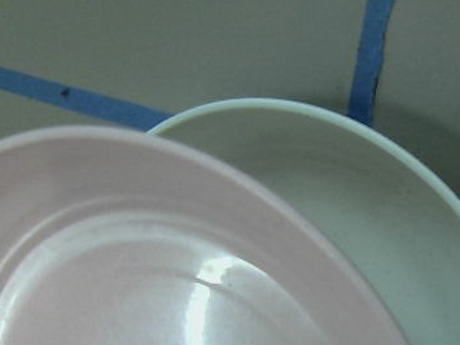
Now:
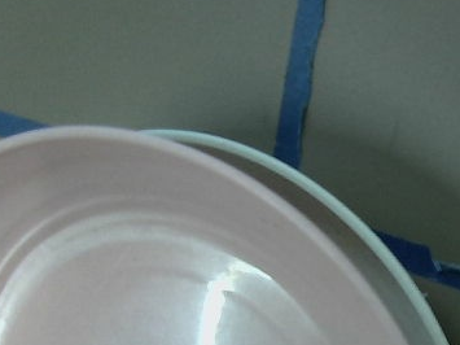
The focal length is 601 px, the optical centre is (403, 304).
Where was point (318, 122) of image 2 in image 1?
[389, 91]
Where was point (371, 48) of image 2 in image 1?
[441, 19]
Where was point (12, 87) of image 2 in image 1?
[95, 66]
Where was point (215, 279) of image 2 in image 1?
moved
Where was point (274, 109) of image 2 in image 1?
[346, 80]
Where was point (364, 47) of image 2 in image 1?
[435, 18]
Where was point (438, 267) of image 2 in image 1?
out of view
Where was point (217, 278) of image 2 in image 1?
moved
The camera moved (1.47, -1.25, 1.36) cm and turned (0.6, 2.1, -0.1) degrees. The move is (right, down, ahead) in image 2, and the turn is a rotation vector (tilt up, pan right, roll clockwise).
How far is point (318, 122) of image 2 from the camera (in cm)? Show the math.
Match in image 1: (389, 91)
Lens distortion: small
With the camera's turn undone = (389, 91) rotated by (-0.6, -2.1, 0.1) degrees = (367, 98)
Parallax in x = 367 - 318 = 49 px
Pixels from centre = 367 - 403 = -36 px
Depth = (focal length × move right - pixels from centre × move ahead) / parallax = (601 × 1.47 - (-36) × 1.36) / 49 = (883.47 - (-48.96)) / 49 = 932.43 / 49 = 19.0 cm
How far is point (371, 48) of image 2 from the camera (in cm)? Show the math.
Match in image 1: (441, 19)
Lens distortion: small
With the camera's turn undone = (441, 19) rotated by (-0.6, -2.1, 0.1) degrees = (419, 27)
Parallax in x = 419 - 371 = 48 px
Pixels from centre = 419 - 403 = 16 px
Depth = (focal length × move right - pixels from centre × move ahead) / parallax = (601 × 1.47 - 16 × 1.36) / 48 = (883.47 - 21.76) / 48 = 861.71 / 48 = 18.0 cm
